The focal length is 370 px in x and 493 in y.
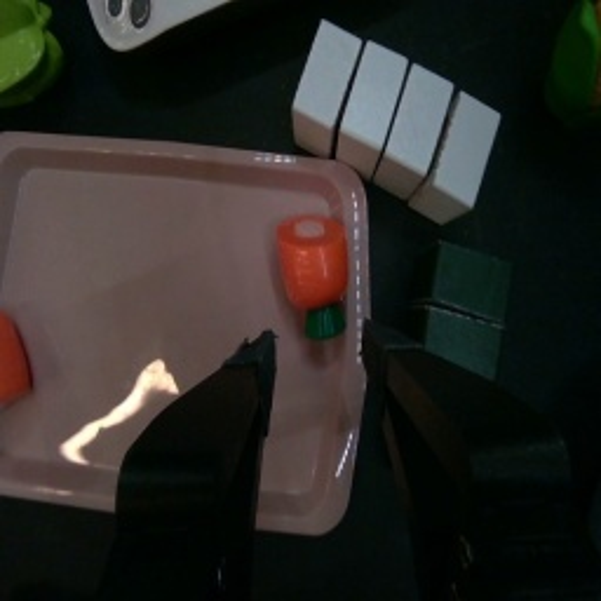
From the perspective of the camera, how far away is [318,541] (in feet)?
0.658

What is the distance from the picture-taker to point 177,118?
0.222m

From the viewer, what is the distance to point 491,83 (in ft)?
0.710

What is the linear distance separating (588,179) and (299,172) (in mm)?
166

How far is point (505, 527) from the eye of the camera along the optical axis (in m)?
0.069

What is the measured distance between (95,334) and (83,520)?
0.266 ft

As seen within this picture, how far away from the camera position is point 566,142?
0.211 metres

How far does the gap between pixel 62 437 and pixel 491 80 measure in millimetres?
295

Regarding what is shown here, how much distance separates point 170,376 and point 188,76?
0.136m

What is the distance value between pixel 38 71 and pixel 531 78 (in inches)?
11.07

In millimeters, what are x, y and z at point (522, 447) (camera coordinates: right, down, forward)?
(44, 21, 72)

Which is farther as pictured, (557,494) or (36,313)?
(36,313)

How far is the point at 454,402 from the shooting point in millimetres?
85

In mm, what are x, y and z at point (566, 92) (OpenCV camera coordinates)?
(138, -81, 189)

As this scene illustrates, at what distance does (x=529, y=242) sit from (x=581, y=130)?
0.059m

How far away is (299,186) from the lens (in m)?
0.211

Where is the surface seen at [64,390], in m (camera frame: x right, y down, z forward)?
(-0.136, 0.039, 0.211)

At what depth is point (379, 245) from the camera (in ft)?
0.702

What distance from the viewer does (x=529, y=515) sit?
7.0cm

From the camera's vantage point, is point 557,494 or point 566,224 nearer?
point 557,494
